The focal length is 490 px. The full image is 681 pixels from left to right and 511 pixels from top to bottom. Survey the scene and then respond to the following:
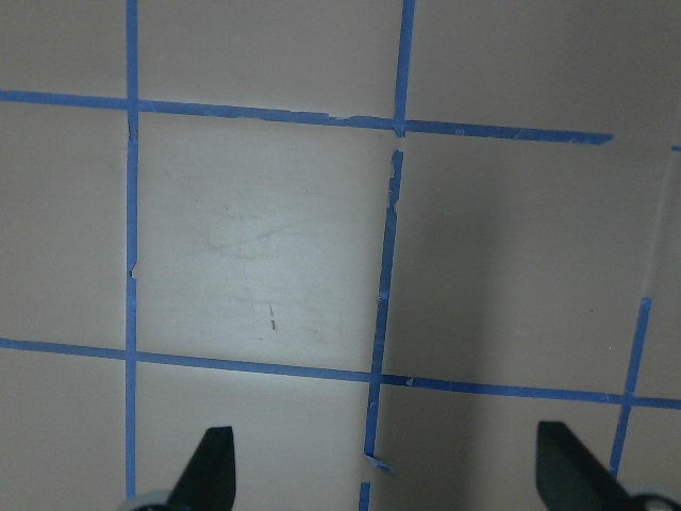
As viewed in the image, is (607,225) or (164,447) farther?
(164,447)

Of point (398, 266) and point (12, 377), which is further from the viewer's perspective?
point (12, 377)

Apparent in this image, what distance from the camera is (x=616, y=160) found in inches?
16.96

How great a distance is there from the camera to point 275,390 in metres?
0.48

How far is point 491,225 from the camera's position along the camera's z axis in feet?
1.46

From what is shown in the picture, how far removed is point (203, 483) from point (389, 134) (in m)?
0.37

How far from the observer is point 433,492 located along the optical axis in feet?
1.62

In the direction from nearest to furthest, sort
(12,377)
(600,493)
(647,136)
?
1. (600,493)
2. (647,136)
3. (12,377)

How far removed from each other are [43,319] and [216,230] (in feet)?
0.64

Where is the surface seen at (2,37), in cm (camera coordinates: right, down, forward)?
(-30.3, -19.5, 43.5)

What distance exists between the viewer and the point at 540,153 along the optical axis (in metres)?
0.43

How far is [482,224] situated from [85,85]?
0.38 m

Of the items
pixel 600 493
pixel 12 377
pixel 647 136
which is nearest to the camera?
pixel 600 493

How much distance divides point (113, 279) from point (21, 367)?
5.37 inches

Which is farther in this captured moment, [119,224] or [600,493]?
[119,224]

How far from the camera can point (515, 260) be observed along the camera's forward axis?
1.477ft

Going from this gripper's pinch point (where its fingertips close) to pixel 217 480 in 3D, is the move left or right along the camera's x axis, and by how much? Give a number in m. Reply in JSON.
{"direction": "left", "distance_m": 0.045}

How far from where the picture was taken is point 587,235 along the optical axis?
1.455 feet

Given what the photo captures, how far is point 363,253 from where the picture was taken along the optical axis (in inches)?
17.93

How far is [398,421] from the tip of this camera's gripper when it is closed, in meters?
0.34

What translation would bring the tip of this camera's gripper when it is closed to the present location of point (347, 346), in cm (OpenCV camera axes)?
(-0.9, 2.8, 31.1)

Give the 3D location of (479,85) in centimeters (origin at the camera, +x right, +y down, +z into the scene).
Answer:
(11.7, -14.8, 42.5)

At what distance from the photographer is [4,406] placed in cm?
49.8

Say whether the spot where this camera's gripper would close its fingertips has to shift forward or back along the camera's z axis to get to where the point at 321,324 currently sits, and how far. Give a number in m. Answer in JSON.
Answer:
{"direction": "forward", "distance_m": 0.309}

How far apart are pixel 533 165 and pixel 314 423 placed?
0.32 meters

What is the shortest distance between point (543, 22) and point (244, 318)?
1.218 feet

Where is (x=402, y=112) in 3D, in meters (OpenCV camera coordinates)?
(0.052, -0.127, 0.432)
